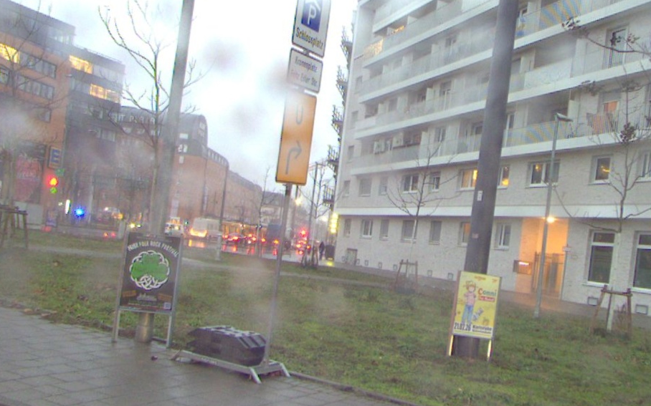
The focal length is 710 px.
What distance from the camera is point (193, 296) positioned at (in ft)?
43.8

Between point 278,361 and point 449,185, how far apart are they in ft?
118

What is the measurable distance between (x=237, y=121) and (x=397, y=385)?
10.4 feet

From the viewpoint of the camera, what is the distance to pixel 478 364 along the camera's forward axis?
31.0 feet

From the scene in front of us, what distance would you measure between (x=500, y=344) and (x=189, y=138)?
7.08 meters

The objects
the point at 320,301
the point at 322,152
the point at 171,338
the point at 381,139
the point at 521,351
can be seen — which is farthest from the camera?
the point at 381,139

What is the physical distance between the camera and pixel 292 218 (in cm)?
717

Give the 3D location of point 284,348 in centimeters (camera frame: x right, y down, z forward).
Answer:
(-53, 184, 917)

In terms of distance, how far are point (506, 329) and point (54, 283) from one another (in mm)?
8878

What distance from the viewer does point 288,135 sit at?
705 centimetres

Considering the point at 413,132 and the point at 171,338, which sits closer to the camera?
the point at 171,338

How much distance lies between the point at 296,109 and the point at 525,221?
102 ft

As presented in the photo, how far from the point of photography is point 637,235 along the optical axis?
2905cm

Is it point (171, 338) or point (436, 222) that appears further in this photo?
point (436, 222)

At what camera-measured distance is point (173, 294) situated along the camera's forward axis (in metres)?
8.30

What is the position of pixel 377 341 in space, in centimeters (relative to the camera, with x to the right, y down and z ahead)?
(81, 208, 1083)

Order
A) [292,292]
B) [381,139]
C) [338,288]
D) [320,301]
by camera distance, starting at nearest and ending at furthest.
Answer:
[320,301] < [292,292] < [338,288] < [381,139]

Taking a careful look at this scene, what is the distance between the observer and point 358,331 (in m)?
11.8

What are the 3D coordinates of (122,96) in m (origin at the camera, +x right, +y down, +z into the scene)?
(-3.63, -1.82, 13.13)

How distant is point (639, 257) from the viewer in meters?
29.2

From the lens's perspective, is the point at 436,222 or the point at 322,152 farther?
the point at 436,222

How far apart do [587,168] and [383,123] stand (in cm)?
2171

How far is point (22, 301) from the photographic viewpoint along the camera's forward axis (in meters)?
10.2
